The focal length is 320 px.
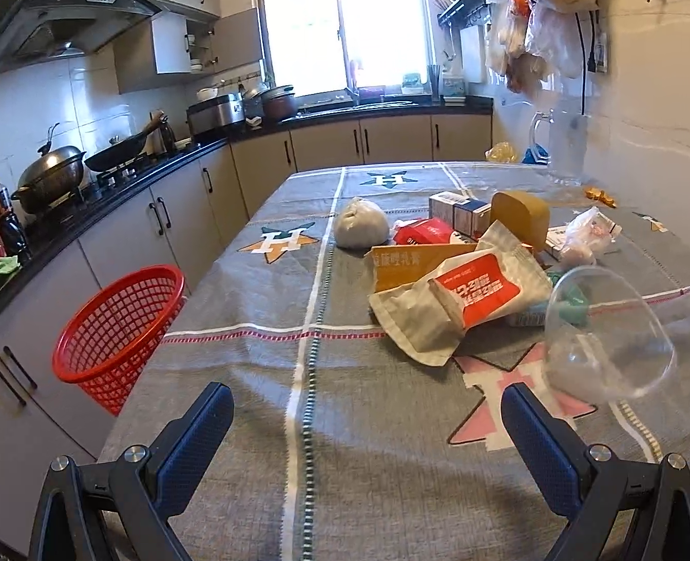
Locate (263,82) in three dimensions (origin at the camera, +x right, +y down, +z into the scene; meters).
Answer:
(-0.581, -1.351, 1.800)

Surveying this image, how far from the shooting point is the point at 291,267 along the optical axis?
32.9 centimetres

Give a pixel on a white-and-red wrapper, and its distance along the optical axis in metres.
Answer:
(477,293), 0.198 metres

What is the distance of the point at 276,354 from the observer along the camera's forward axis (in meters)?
0.225

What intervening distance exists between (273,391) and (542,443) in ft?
0.534

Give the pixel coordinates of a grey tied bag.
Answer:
[361,223]

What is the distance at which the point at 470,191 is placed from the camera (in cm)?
46.9

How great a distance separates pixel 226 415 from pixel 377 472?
8.5 centimetres

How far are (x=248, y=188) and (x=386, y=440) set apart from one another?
1774 mm

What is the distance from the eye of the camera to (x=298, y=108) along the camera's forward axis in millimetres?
1934

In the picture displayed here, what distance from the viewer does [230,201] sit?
1.602 metres

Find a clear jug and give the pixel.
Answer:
(564, 144)

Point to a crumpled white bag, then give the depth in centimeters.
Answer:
(589, 234), 24.4 centimeters

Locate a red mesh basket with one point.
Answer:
(120, 334)

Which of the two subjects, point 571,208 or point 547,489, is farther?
point 571,208

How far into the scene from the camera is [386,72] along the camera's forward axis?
179.8cm

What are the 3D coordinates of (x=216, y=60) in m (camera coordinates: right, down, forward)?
(-0.940, -1.554, 1.701)

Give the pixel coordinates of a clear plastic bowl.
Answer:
[609,334]

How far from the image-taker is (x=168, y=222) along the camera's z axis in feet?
3.503

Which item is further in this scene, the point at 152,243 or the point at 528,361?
the point at 152,243

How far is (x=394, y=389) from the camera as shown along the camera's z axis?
0.187 metres

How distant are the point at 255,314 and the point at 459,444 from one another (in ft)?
0.639

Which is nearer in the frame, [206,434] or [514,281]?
[206,434]
